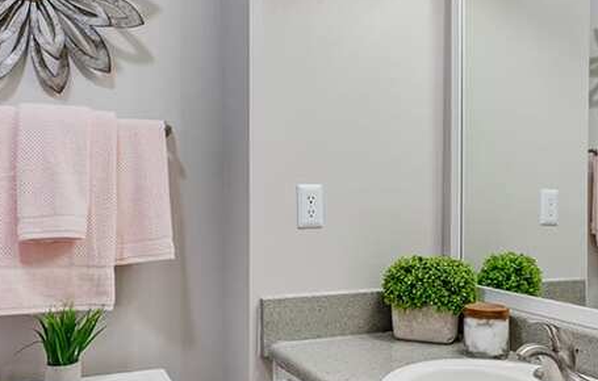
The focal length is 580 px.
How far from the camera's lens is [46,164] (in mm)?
1373

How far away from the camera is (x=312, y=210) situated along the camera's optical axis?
152cm

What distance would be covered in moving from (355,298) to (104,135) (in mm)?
772

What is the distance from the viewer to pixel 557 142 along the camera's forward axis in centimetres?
139

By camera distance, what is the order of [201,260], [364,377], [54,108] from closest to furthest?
[364,377], [54,108], [201,260]

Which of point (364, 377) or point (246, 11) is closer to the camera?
point (364, 377)

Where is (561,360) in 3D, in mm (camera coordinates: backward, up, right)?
(-1126, -336, 518)

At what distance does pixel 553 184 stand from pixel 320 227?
0.59 metres

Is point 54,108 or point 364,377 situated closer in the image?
point 364,377

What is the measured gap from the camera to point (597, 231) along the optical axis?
4.12 ft

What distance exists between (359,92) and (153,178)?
0.60m

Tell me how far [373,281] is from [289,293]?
255 millimetres

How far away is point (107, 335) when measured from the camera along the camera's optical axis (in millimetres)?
1565

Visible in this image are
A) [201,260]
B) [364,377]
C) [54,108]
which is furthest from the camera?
[201,260]

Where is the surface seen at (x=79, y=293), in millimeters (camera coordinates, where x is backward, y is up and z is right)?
(-1421, -251, -533)

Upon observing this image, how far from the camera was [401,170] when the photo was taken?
65.1 inches

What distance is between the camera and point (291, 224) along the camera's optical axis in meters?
1.51

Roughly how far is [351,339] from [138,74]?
0.92m

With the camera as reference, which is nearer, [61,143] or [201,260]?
[61,143]

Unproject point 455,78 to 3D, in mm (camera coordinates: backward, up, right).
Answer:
(-1675, 324, 452)

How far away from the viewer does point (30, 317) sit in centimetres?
150

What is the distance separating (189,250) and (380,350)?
2.00 feet

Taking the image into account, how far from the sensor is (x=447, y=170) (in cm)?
170
